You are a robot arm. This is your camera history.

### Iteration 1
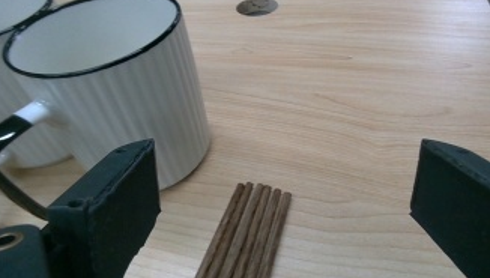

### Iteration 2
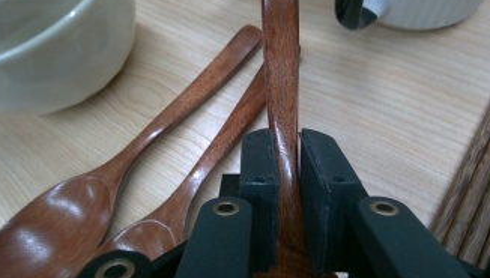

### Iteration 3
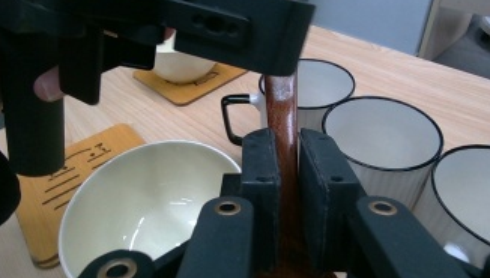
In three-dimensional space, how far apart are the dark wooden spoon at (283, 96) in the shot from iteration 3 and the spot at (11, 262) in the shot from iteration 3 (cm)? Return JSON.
{"value_cm": 31.3}
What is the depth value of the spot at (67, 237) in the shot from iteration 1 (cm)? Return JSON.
{"value_cm": 6.5}
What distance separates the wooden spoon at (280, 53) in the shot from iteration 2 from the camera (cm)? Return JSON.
{"value_cm": 10.7}
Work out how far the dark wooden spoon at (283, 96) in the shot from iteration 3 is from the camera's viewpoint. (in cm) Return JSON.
{"value_cm": 9.7}
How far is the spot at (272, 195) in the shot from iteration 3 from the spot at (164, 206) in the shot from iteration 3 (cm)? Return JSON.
{"value_cm": 21.1}
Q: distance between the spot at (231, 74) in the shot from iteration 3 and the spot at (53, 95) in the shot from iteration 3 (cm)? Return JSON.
{"value_cm": 37.0}
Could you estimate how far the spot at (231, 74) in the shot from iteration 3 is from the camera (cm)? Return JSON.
{"value_cm": 49.9}
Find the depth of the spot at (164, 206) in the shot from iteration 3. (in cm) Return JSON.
{"value_cm": 26.9}
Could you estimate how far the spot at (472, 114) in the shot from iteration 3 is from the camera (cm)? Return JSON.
{"value_cm": 39.2}
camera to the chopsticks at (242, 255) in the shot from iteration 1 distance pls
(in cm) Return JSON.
{"value_cm": 17.1}
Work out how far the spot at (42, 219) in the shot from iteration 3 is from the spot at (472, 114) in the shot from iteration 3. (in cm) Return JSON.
{"value_cm": 49.2}
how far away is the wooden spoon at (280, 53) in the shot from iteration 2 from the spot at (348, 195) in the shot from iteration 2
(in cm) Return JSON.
{"value_cm": 5.4}
